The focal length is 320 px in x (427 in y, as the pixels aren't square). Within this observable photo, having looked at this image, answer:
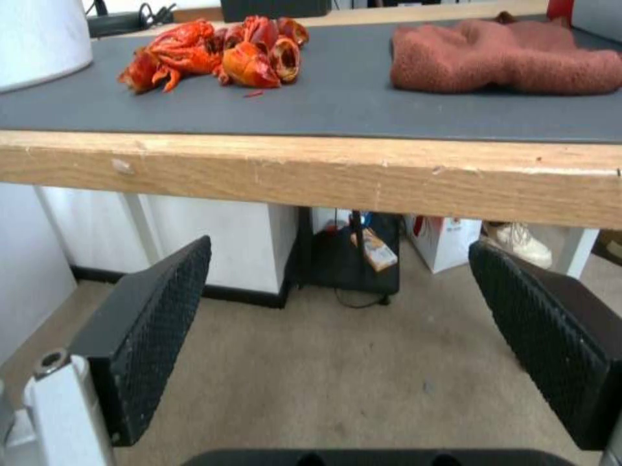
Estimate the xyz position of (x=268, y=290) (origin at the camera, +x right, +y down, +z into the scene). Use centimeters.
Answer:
(-16.2, 14.7, 119.2)

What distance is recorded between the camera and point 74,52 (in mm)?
372

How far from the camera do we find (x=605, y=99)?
197mm

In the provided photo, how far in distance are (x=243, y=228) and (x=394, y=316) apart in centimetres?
58.9

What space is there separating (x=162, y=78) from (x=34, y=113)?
0.106 metres

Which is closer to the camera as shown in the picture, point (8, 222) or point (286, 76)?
point (286, 76)

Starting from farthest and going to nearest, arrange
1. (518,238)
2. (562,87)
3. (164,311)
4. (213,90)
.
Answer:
(518,238) > (213,90) > (562,87) > (164,311)

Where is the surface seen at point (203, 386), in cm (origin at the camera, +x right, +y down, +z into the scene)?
(-34.3, 35.3, 100.2)

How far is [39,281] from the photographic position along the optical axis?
49.83 inches

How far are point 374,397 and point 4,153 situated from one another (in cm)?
92.1

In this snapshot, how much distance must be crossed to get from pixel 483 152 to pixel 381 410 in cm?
86.6

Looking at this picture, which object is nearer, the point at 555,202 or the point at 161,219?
the point at 555,202

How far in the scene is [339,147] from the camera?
0.178m

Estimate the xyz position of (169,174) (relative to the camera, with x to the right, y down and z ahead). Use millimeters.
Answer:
(-88, -30, 195)

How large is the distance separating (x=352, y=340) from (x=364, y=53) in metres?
0.850

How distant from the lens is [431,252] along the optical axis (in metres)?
1.284

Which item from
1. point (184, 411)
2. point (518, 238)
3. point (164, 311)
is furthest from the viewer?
point (518, 238)

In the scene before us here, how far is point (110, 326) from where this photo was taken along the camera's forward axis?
2.99 inches

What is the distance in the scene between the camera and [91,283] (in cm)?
138.3

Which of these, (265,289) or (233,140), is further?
(265,289)

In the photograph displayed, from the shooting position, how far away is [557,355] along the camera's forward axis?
81 mm

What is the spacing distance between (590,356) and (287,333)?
1.083m

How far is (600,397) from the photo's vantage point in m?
0.070
